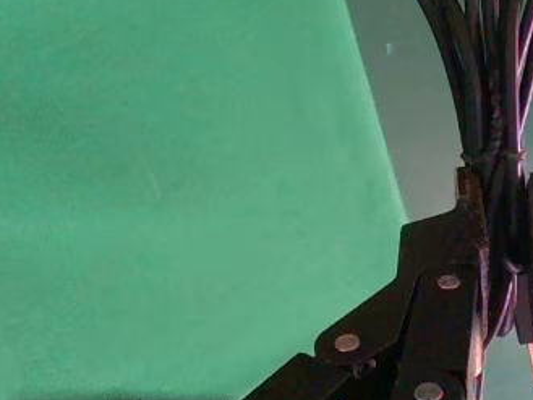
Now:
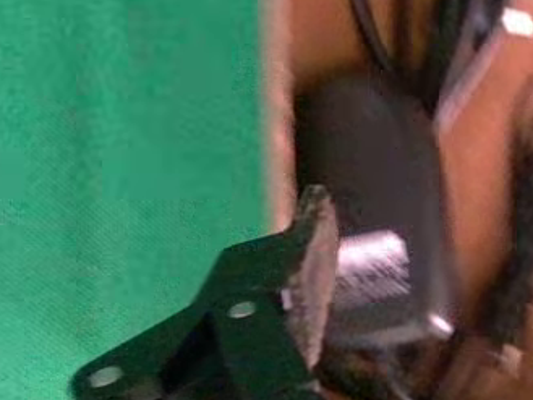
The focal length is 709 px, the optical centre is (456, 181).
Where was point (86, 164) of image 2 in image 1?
out of view
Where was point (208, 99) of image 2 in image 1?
out of view
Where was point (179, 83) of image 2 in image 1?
out of view
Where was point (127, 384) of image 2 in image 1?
on the gripper
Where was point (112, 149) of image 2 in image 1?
out of view
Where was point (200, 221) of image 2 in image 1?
out of view
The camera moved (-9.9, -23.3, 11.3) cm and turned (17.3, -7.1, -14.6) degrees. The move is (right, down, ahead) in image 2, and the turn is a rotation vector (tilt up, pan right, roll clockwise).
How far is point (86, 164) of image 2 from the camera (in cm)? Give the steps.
Match in image 1: out of view, so can't triangulate
Estimated depth: about 24.5 cm
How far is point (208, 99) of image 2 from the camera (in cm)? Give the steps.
Match in image 1: out of view, so can't triangulate
Estimated depth: about 26.8 cm
